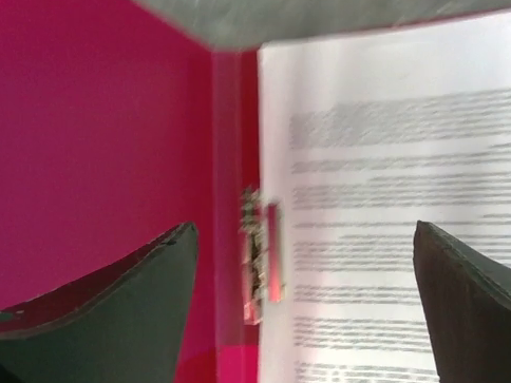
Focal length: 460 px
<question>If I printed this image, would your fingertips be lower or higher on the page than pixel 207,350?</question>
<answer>higher</answer>
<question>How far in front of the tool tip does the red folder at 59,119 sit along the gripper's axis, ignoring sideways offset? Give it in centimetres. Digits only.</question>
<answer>8.1</answer>
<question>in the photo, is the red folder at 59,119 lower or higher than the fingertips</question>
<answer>higher</answer>
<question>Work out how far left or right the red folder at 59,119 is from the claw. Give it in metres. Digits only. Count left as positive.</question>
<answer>0.120</answer>
